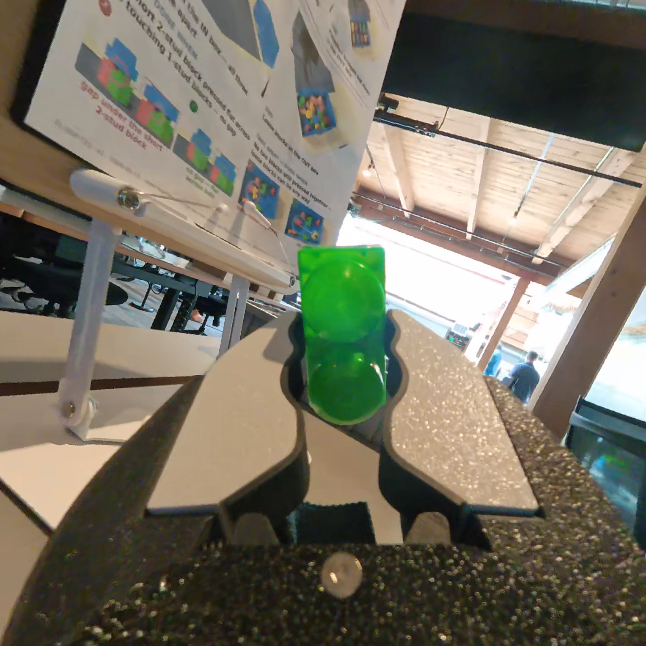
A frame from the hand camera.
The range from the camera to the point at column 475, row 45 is 213.9 cm.
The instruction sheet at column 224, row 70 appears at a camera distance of 24.5 cm.
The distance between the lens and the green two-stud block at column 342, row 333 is 10.9 cm.
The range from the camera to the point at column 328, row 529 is 22.7 cm.
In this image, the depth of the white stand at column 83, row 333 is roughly 22.2 cm.
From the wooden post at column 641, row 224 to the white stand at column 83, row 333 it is 219.7 cm.
